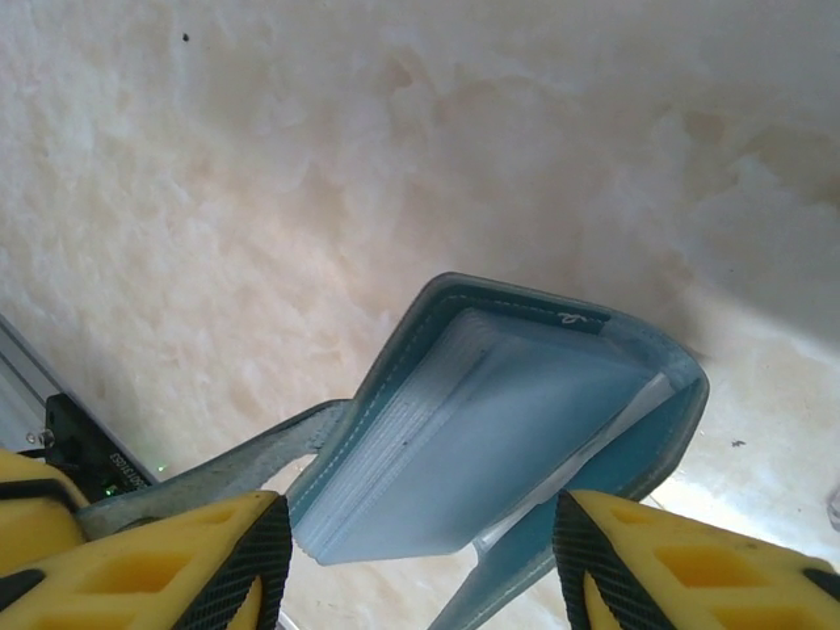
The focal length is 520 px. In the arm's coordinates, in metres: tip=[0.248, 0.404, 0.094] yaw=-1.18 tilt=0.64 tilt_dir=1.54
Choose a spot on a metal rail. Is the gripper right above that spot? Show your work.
Metal rail: pixel (26, 379)
Where the gripper would land: (523, 431)
Gap right in the picture ≈ -0.422 m
Gap up in the picture ≈ -0.072 m, ignoring height (the point only appears above the landing spot because of the viewpoint)
Picture right, in the arm's axes = (cos(yaw), sin(yaw)) = (cos(-1.18), sin(-1.18)) = (0.381, -0.925)
Picture up, in the arm's axes = (-sin(yaw), cos(yaw)) = (0.925, 0.381)
Move = gap right × picture right + gap up × picture up = -0.422 × (0.381, -0.925) + (-0.072) × (0.925, 0.381) = (-0.227, 0.363) m
New position = tip + move = (0.248, 0.404) + (-0.227, 0.363) = (0.021, 0.767) m
Length of the move = √((-0.227)² + 0.363²) = 0.428 m
Lined up (within 0.02 m)? 0.428 ≥ 0.02, so no
